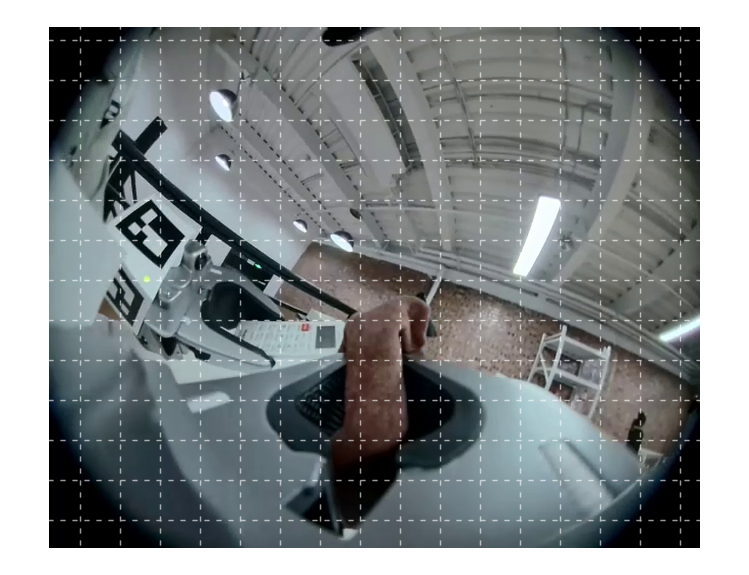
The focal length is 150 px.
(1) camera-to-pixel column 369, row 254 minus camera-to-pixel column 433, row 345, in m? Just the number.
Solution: 1.89
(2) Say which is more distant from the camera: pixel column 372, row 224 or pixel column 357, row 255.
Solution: pixel column 357, row 255
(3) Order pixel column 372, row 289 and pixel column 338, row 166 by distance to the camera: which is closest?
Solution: pixel column 338, row 166
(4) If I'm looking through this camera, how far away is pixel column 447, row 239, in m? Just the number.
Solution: 2.41
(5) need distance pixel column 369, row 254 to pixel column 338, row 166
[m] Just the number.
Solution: 2.43
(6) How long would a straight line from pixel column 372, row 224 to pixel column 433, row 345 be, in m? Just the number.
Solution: 2.98
